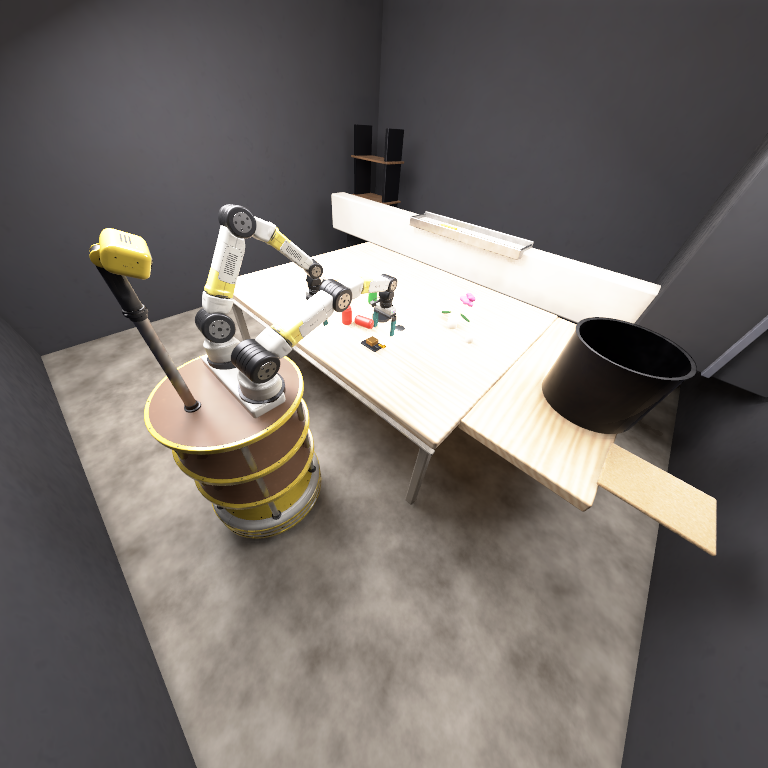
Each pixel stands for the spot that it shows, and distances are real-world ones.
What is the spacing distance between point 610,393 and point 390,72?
171.91 inches

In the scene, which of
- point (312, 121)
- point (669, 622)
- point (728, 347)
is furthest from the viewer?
point (312, 121)

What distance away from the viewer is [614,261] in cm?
273.6

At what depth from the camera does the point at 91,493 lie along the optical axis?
5.386 feet

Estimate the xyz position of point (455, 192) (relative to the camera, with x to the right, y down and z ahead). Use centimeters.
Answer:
(88.2, -236.2, 342.7)

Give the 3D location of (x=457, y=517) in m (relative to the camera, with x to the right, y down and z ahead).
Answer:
(0.452, 0.822, 1.710)

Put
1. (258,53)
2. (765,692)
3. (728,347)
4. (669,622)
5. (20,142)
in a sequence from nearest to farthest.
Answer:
(765,692) < (669,622) < (728,347) < (20,142) < (258,53)

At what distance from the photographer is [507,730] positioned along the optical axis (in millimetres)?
1119

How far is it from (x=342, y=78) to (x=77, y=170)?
275.8 cm

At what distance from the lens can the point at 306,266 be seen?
4.050 feet

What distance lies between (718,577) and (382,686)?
151.6 cm

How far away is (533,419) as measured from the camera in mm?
1343

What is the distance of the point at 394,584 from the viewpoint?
1442mm

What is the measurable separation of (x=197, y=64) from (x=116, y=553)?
11.763ft

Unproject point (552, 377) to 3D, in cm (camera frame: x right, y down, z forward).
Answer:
(85.0, -3.3, 140.3)

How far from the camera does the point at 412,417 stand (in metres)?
1.285

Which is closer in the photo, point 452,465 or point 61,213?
point 452,465

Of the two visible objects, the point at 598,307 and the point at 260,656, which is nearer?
the point at 260,656

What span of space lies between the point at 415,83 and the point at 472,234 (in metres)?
2.265

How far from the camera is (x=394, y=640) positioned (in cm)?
128.8

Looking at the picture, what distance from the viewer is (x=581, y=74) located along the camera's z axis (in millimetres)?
2319

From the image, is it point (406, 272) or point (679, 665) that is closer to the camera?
point (679, 665)

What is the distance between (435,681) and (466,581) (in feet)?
1.382
